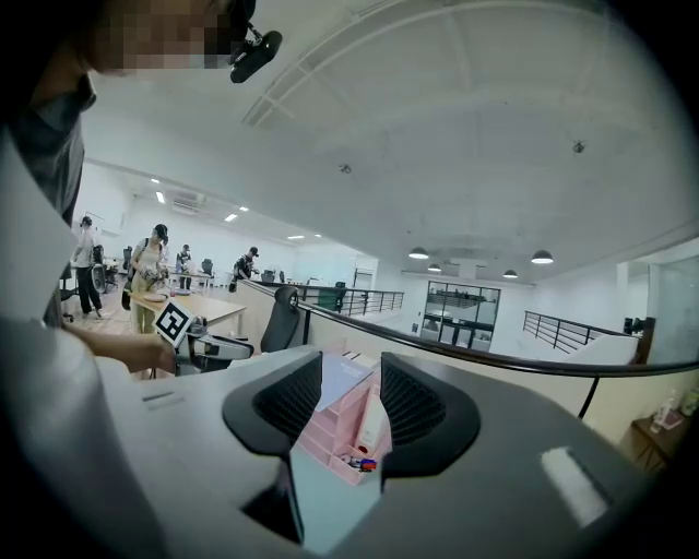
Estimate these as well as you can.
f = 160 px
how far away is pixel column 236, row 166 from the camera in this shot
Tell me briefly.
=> Roughly 1.92 m.
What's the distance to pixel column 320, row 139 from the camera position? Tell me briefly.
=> Looks like 2.42 m.
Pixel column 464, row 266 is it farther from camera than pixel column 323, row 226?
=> Yep
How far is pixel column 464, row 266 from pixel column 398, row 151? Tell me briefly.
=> Best guess: 5.03 m.
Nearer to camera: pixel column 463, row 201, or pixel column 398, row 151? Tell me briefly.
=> Closer: pixel column 398, row 151
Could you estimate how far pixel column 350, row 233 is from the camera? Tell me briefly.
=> Depth: 4.13 m.
